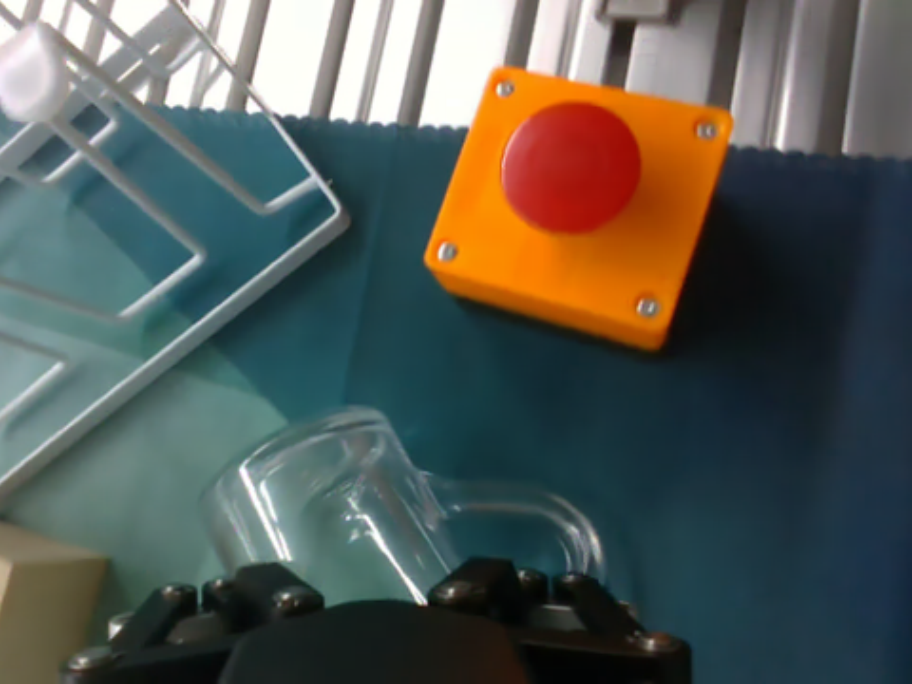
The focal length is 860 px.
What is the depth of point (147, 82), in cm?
39.2
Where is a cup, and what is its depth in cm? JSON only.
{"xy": [323, 506], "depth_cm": 30.4}
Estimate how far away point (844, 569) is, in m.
0.28
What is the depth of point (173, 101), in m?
0.39
